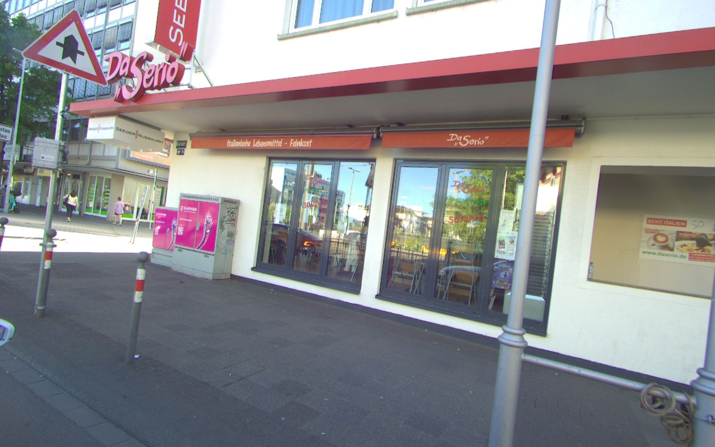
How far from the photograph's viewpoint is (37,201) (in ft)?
102

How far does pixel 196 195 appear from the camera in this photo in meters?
8.96

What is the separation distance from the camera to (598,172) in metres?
4.95

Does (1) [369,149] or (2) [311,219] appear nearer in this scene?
(1) [369,149]

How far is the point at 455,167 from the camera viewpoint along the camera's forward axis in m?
5.96

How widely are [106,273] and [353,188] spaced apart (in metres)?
10.5

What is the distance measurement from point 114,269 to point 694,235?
10.8 m

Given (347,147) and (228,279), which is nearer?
(347,147)

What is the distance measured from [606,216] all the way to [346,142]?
482cm

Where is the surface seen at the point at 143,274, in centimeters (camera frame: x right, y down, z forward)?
(-448, 82, 763)

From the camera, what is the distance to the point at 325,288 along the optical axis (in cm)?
699

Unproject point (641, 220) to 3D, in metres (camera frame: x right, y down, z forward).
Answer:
(4.86, -0.22, 6.34)

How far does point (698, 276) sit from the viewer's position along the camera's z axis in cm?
591

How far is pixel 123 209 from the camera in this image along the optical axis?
22.7 meters

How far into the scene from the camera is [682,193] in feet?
20.0

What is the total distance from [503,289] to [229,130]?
6696 millimetres

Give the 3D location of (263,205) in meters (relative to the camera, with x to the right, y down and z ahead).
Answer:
(-2.07, -0.58, 7.96)

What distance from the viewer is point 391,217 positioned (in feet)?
21.0

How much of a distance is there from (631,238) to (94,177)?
3139cm

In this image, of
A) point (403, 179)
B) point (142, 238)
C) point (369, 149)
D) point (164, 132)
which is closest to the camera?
point (369, 149)

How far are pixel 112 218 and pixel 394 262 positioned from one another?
22.0m

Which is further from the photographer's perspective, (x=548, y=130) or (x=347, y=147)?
(x=347, y=147)

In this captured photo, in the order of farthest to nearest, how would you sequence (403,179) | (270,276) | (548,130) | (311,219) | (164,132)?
(311,219) > (164,132) > (270,276) > (403,179) > (548,130)
